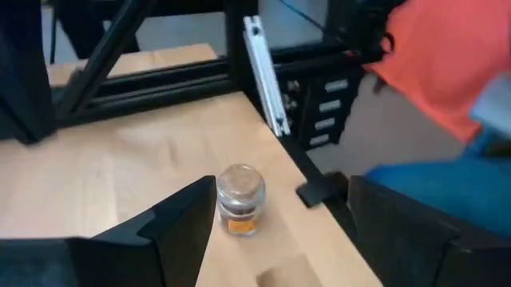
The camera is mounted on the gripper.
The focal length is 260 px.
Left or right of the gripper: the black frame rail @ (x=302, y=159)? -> right
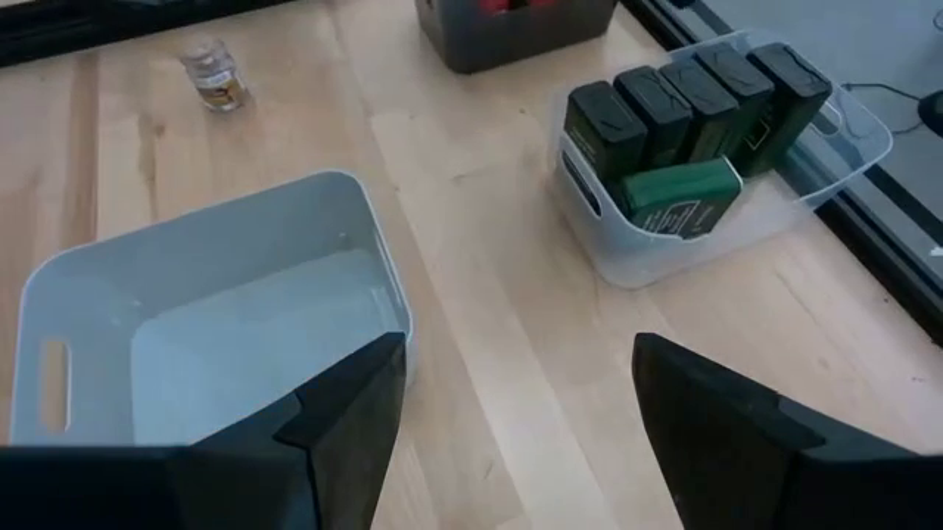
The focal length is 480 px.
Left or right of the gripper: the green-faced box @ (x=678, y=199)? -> right
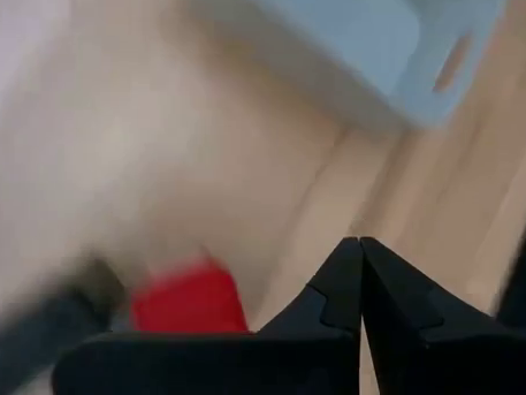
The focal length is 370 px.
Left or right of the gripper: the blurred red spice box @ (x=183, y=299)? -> left
